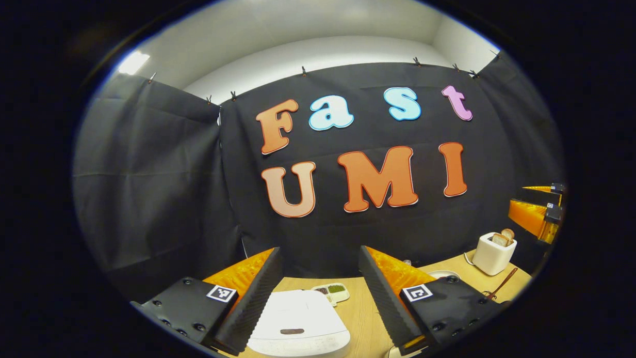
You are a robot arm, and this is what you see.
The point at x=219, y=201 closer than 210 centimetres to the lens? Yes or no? Yes.
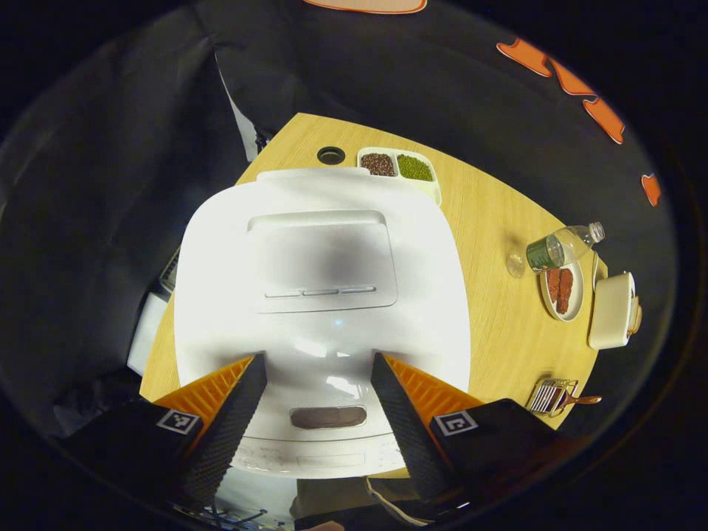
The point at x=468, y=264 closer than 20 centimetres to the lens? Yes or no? No.
